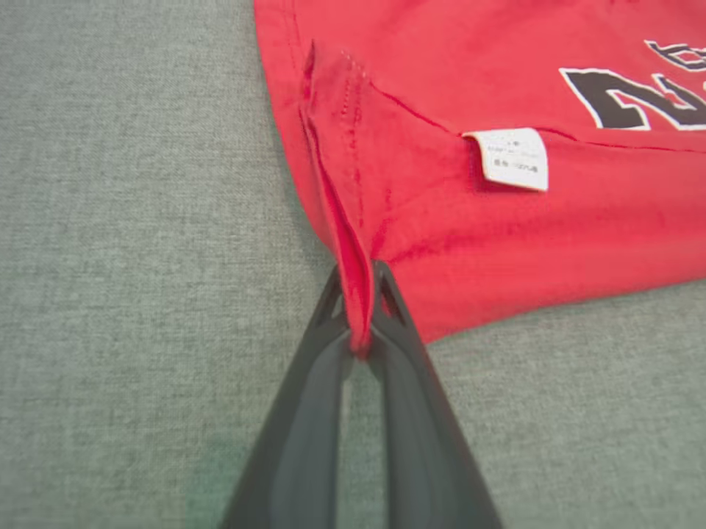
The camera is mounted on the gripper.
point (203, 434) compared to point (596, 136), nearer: point (203, 434)
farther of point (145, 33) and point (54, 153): point (145, 33)
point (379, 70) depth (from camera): 15.6 cm
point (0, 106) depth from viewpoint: 12.2 cm
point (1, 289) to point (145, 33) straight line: 11.6 cm
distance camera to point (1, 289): 9.9 cm
